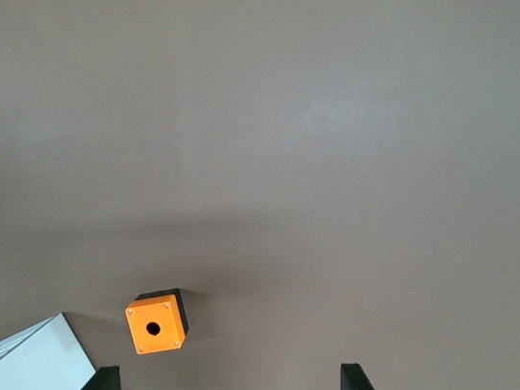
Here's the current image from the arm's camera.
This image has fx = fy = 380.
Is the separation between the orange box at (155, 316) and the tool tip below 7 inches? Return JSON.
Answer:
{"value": false}
